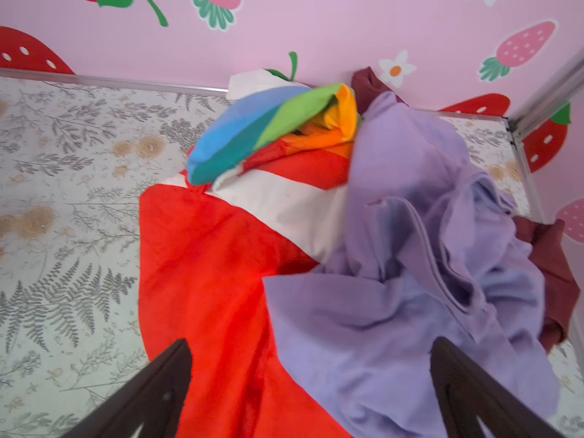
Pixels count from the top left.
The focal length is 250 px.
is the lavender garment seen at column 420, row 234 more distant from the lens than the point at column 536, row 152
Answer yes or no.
no
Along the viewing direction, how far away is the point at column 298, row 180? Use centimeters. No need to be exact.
The point at column 298, row 180 sits about 21 cm away.
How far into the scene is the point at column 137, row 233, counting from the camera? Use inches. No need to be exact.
The camera is 14 in from the point at column 137, row 233.
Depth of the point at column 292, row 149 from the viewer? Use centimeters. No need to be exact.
23 cm, roughly.
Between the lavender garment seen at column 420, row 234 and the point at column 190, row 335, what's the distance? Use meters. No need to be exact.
Somewhere around 0.22 m.
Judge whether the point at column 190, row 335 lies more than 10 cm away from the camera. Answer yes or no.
yes
